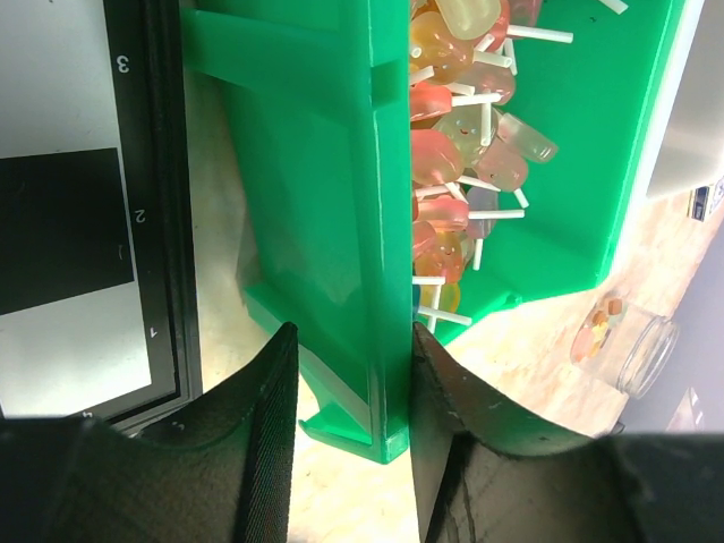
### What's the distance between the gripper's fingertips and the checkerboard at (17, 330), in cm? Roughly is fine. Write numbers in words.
Nine centimetres.

